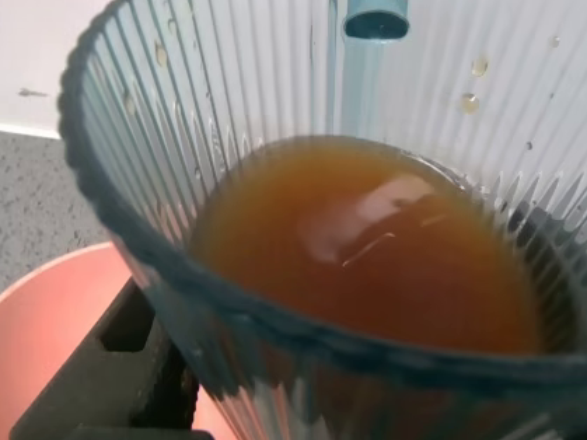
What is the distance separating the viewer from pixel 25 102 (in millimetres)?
338

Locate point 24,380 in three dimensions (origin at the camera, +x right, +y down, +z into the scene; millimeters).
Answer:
(-132, 79, 230)

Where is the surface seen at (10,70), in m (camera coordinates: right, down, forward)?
(-0.186, -0.098, 0.317)

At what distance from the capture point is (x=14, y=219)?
0.322 meters

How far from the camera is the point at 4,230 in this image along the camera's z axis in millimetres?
316

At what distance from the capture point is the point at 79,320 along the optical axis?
0.249 metres

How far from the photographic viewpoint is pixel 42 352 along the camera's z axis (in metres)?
0.238

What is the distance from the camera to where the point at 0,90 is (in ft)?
1.088

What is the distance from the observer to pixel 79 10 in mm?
282

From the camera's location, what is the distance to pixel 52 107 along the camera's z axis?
33.9 centimetres

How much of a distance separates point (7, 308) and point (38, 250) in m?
0.098

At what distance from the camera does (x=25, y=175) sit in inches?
13.49

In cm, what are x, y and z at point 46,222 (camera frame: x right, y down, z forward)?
(-16.7, 0.2, 32.2)
